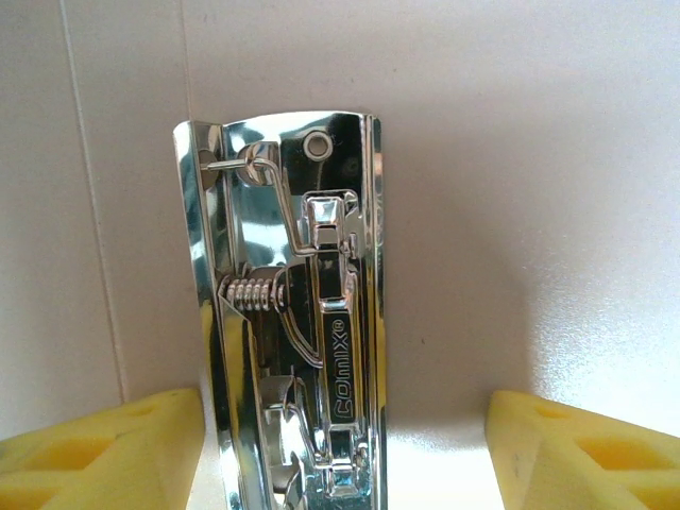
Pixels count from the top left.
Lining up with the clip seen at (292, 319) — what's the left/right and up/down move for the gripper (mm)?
left: 11 millimeters; up: 22 millimeters
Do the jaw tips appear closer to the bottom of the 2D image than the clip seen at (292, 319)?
yes
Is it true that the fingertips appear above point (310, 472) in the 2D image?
yes
